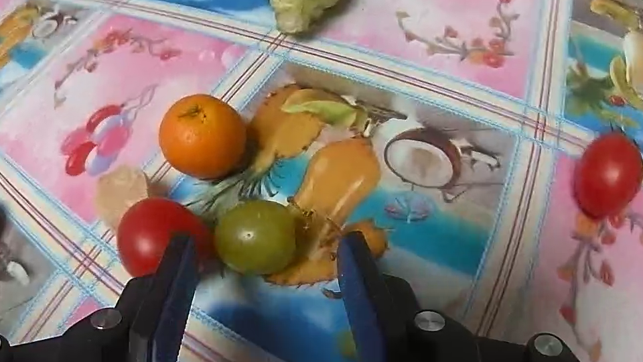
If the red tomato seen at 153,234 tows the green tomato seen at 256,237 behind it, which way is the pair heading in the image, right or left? left
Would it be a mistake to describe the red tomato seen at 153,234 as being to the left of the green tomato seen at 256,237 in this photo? no
